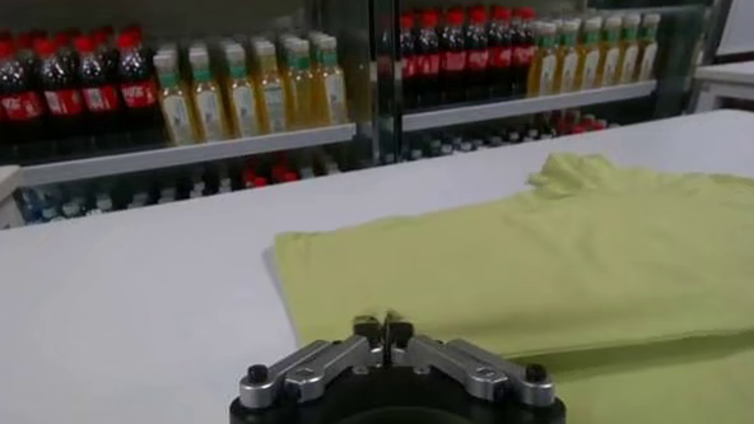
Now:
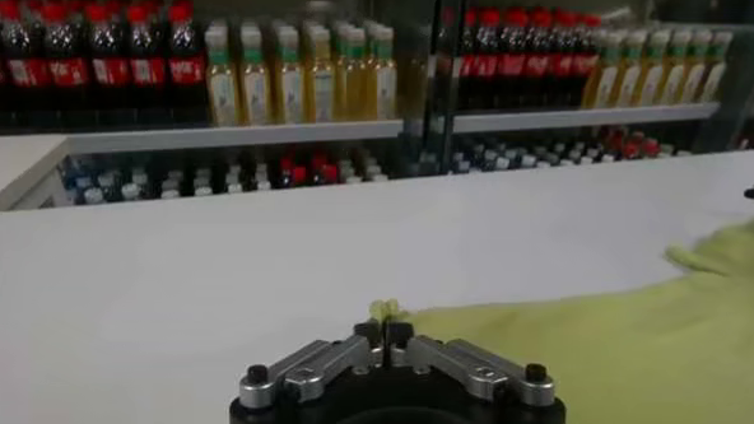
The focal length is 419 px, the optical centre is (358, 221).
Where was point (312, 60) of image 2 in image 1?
[261, 74]
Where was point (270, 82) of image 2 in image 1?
[222, 98]
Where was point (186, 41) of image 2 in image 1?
[135, 66]
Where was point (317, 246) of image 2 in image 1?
[246, 238]
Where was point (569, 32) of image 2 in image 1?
[506, 26]
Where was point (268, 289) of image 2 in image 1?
[195, 279]
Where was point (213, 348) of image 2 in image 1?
[139, 331]
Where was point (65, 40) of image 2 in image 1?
[15, 75]
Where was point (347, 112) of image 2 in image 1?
[300, 121]
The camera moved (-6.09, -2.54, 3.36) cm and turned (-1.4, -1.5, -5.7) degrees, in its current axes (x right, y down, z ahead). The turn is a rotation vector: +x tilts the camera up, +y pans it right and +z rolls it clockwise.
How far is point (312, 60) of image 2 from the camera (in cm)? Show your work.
Match in image 1: (261, 74)
Lens distortion: small
Without the rotation = (261, 74) rotated by (1.4, 1.5, 5.7) degrees = (287, 55)
Shift in x = 287 − 312 = -25 px
Pixels from centre = 287 − 358 = -71 px
Depth = (focal length × move right − pixels from centre × move ahead) ÷ shift = (419 × (-6.09) − (-71) × 3.36) ÷ (-25) = (-2551.71 − (-238.56)) ÷ (-25) = -2313.15 ÷ (-25) = 92.5 cm
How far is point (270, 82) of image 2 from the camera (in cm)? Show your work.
Match in image 1: (222, 98)
Lens distortion: small
Without the rotation = (222, 98) rotated by (1.4, 1.5, 5.7) degrees = (246, 75)
Shift in x = 246 − 270 = -24 px
Pixels from centre = 246 − 358 = -112 px
Depth = (focal length × move right − pixels from centre × move ahead) ÷ shift = (419 × (-6.09) − (-112) × 3.36) ÷ (-24) = (-2551.71 − (-376.32)) ÷ (-24) = -2175.39 ÷ (-24) = 90.6 cm
